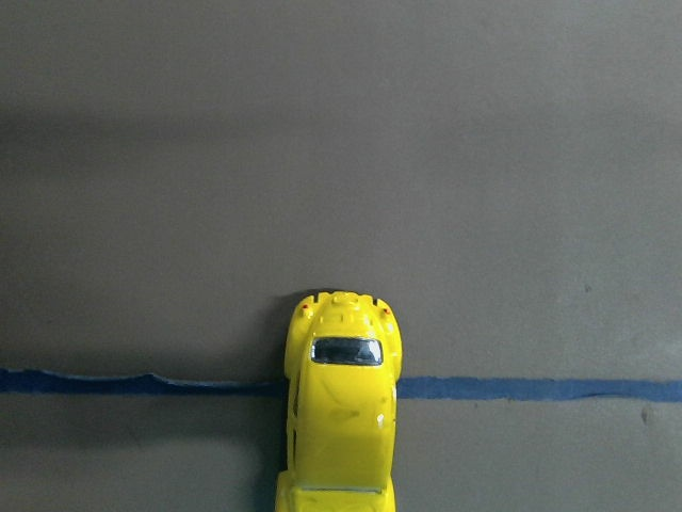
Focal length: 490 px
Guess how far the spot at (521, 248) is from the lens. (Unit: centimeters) The depth is 22.2 cm.
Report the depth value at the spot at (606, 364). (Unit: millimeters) The depth is 222 mm.
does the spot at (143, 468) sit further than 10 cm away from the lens Yes
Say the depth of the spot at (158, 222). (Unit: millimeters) That's 212 mm.
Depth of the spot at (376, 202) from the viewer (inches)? The depth is 8.6 in.
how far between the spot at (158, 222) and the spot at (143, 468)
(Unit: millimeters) It comes to 104 mm.
